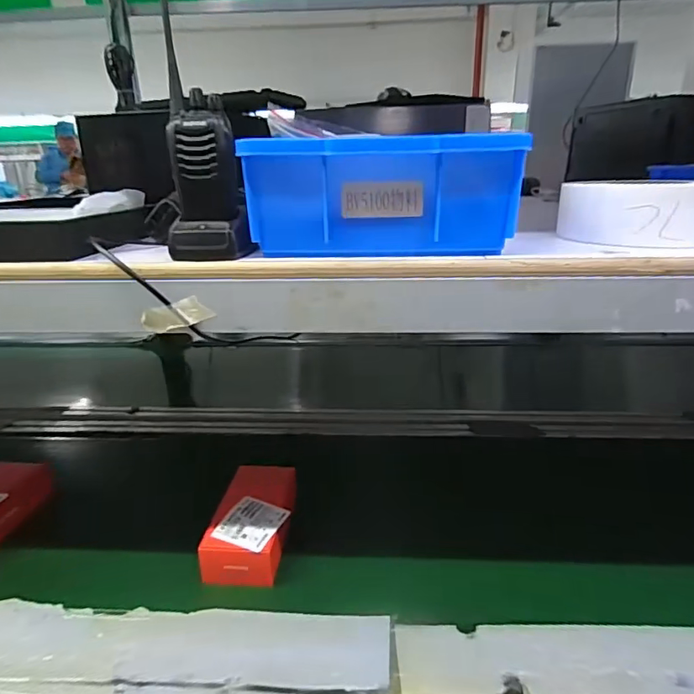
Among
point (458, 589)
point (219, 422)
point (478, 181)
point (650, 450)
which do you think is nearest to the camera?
point (478, 181)

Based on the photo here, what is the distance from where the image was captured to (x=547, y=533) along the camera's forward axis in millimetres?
811

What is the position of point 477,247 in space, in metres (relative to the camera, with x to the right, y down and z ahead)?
(0.114, -0.087, 0.429)

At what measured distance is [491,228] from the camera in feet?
1.386

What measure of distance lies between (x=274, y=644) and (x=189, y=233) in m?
0.438

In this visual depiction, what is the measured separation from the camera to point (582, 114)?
108.1 centimetres

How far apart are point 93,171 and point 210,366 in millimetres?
709

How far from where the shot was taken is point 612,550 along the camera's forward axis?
74.2 centimetres

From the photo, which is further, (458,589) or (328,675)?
(458,589)

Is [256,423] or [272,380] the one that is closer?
[256,423]

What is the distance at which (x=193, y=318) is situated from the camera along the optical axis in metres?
0.446

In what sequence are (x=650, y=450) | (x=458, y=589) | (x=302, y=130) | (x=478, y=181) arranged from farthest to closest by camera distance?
(x=458, y=589) → (x=650, y=450) → (x=302, y=130) → (x=478, y=181)

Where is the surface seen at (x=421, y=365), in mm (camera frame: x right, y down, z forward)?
(243, 62, 1605)

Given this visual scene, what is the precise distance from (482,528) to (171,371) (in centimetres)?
102.3

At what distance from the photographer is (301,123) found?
46.1cm

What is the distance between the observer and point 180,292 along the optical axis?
43.8 centimetres

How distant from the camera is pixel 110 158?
41.34 inches

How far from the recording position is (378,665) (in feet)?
1.673

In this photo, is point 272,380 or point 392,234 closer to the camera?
point 392,234

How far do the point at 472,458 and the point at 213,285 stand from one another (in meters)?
0.630

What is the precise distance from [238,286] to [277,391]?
48.20 inches

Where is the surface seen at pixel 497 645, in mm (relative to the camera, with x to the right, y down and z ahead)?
(164, 324, 533)

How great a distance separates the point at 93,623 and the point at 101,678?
7.0 centimetres
